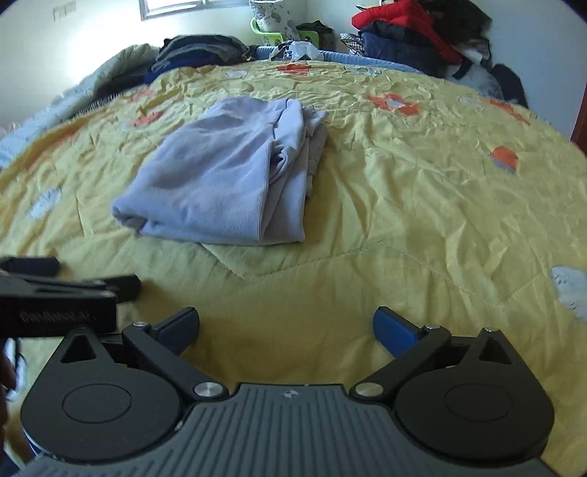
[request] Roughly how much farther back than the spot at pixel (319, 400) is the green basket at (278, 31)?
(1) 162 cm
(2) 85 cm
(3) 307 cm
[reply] 1
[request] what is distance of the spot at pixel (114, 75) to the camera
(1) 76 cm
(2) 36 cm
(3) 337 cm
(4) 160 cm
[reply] 1
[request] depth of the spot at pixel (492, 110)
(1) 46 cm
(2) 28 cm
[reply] 1
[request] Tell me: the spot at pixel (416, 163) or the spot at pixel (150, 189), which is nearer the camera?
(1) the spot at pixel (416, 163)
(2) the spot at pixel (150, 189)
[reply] 2
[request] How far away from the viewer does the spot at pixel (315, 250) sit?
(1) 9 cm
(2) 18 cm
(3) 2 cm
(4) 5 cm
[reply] 2
